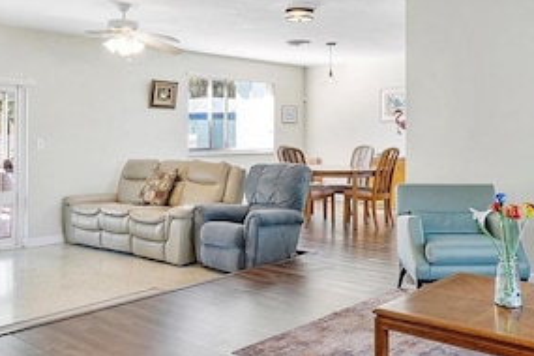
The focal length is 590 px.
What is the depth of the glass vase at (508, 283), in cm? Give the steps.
Edges: (509, 258), (508, 309)
Real size ≈ 23.4 cm
Size in the image = √((509 - 508)² + (309 - 258)²) = 51 px
Distance = focal length × real size / size in the image = 590 × 23.4 / 51 = 270.7 cm
